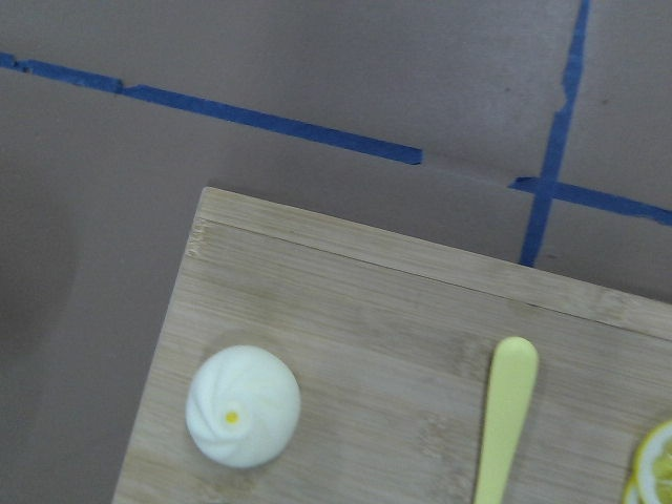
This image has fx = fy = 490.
Q: How far is point (438,102) from me, looking through this camera? Tell me briefly.
A: Its depth is about 28.5 cm.
Q: I want the one farther from the camera, point (368,401) or point (71,295). Tell me briefly.
A: It would be point (71,295).
Q: Find the depth of point (387,243). Tell me briefly.
A: Close to 26.6 cm.
